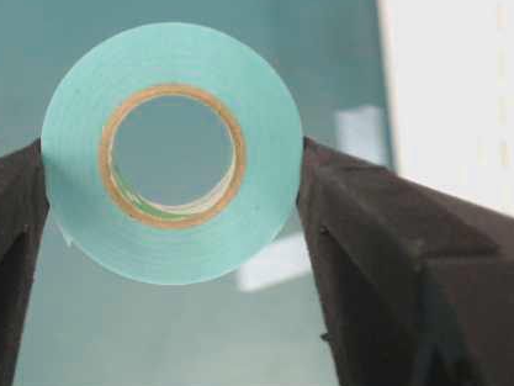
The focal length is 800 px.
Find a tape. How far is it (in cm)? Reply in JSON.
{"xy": [152, 242], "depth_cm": 16.4}
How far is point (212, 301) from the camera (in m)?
0.35
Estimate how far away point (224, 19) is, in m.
0.34
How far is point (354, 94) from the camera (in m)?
0.36
